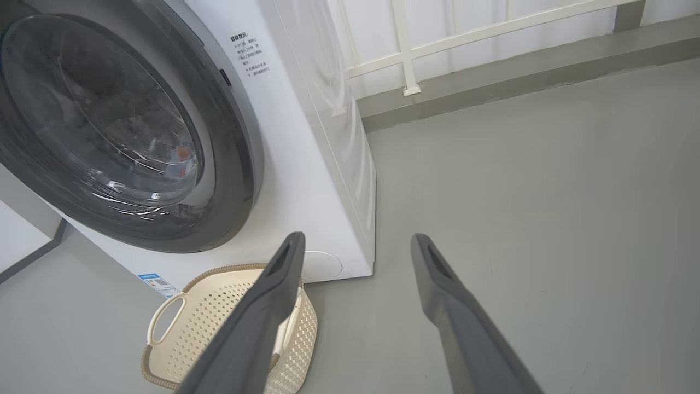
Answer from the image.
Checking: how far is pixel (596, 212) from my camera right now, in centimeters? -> 49.4cm.
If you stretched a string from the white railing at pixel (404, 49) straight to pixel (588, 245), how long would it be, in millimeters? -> 857mm.
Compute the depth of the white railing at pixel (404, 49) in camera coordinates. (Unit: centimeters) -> 98.9cm.
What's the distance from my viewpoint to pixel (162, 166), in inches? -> 18.9in.
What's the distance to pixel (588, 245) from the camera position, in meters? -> 0.448m.
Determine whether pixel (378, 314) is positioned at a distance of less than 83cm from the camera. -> Yep.
